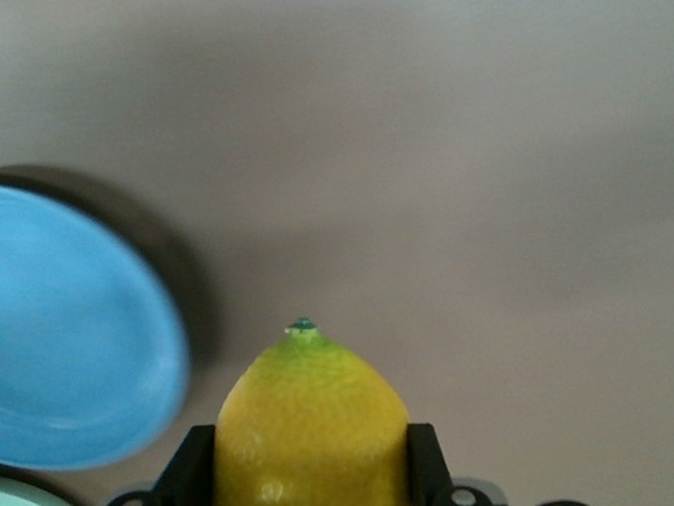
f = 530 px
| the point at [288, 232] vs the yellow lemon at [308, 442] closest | yellow lemon at [308, 442] |
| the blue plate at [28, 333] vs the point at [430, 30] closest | point at [430, 30] |
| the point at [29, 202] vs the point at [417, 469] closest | point at [417, 469] |
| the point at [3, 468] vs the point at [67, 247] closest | point at [67, 247] |
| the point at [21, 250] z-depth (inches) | 12.1 |
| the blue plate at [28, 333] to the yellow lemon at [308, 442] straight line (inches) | 10.7 |
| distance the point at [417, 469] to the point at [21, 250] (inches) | 10.8 |
